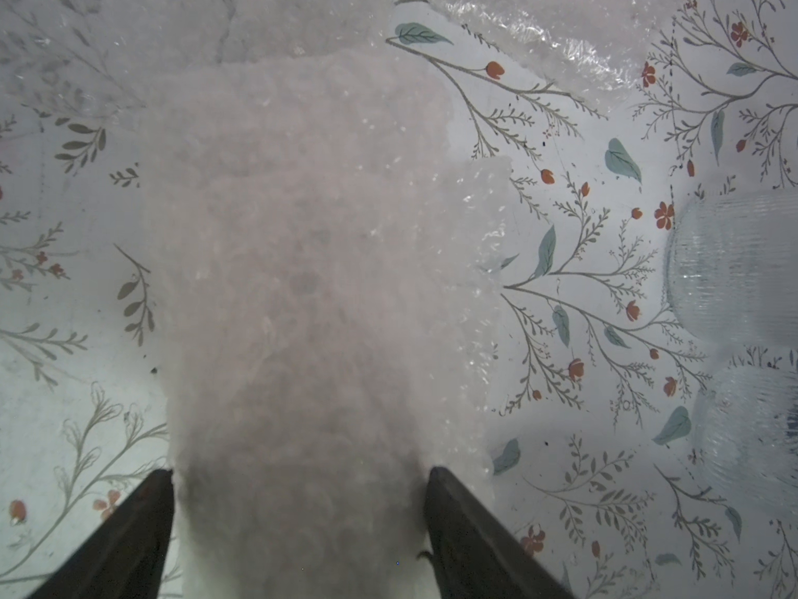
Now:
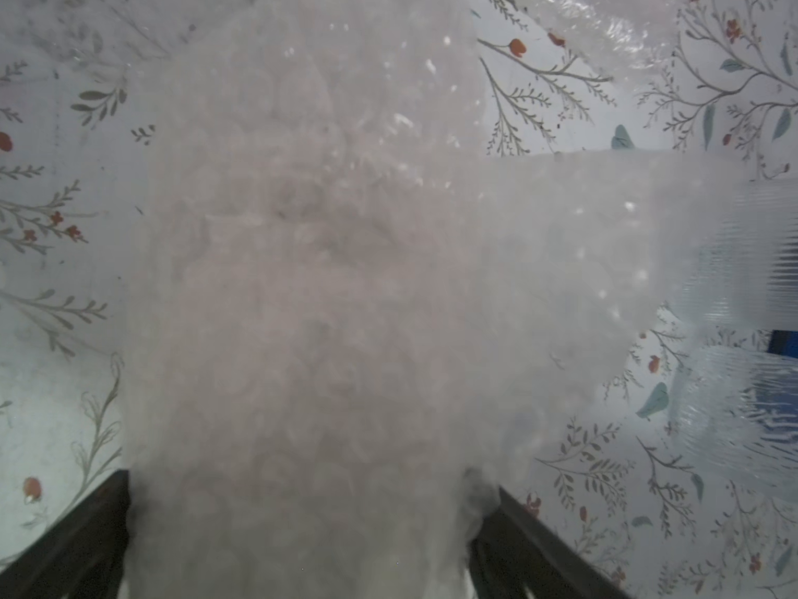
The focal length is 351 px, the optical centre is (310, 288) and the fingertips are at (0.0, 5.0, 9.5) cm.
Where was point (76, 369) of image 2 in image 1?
[59, 397]
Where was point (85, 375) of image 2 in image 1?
[67, 403]
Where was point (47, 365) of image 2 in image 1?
[32, 394]
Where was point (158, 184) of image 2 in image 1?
[134, 222]
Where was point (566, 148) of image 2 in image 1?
[553, 165]
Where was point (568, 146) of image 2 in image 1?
[555, 163]
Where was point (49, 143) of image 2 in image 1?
[35, 190]
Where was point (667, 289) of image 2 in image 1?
[679, 305]
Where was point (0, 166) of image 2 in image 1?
out of view
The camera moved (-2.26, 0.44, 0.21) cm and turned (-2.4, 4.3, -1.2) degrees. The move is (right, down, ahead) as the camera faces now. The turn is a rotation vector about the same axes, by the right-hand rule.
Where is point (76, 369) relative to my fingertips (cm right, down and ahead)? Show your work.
In image 1: (59, 397)
Lens distortion: small
Without the rotation = (59, 397) rotated by (2.4, -4.3, 1.2) degrees = (18, 381)
Parallax in x = 18 − 76 = -58 px
Pixels from centre = 18 − 310 = -292 px
Depth = (focal length × move right − pixels from centre × move ahead) ÷ parallax = (351 × (-2.26) − (-292) × 0.21) ÷ (-58) = (-793.26 − (-61.32)) ÷ (-58) = -731.94 ÷ (-58) = 12.6 cm
Right of the camera ≈ -8.4 cm
Down from the camera ≈ 2.7 cm
Offset = (right, down, depth) − fingertips = (-8.4, 2.7, 12.6) − (0.0, 5.0, 9.5) = (-8.4, -2.3, 3.1) cm
If I closed now, would that point be between the fingertips? no
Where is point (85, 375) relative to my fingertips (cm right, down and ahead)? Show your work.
In image 1: (67, 403)
Lens distortion: small
Without the rotation = (67, 403) rotated by (2.4, -4.3, 1.2) degrees = (27, 387)
Parallax in x = 27 − 85 = -58 px
Pixels from centre = 27 − 310 = -283 px
Depth = (focal length × move right − pixels from centre × move ahead) ÷ parallax = (351 × (-2.26) − (-283) × 0.21) ÷ (-58) = (-793.26 − (-59.43)) ÷ (-58) = -733.83 ÷ (-58) = 12.7 cm
Right of the camera ≈ -8.1 cm
Down from the camera ≈ 2.9 cm
Offset = (right, down, depth) − fingertips = (-8.1, 2.9, 12.7) − (0.0, 5.0, 9.5) = (-8.1, -2.1, 3.2) cm
If I closed now, would that point be between the fingertips? no
